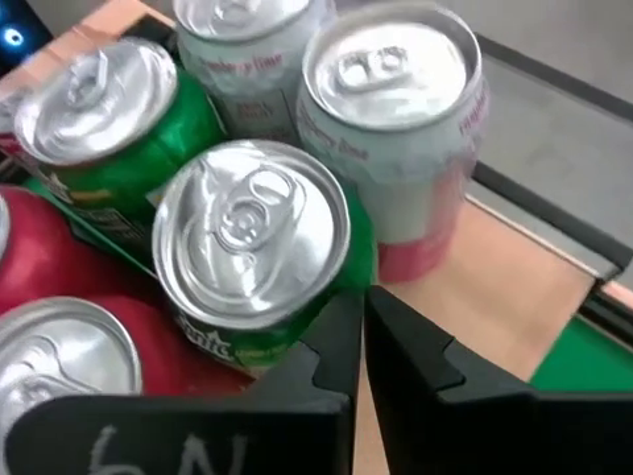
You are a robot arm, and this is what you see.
Work out which of pixel 321,136 and the green can at 253,250 is closer to the camera. Answer in JSON.
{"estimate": "green can at 253,250"}
Is it the case that pixel 300,279 lies farther from the camera than pixel 491,58? Answer in JSON.
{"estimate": false}
What is the distance between the camera and pixel 194,127? [centimeters] Answer in JSON.
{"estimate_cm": 14.5}
Camera distance of pixel 235,114? [centimeters] Answer in JSON.
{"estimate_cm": 16.8}
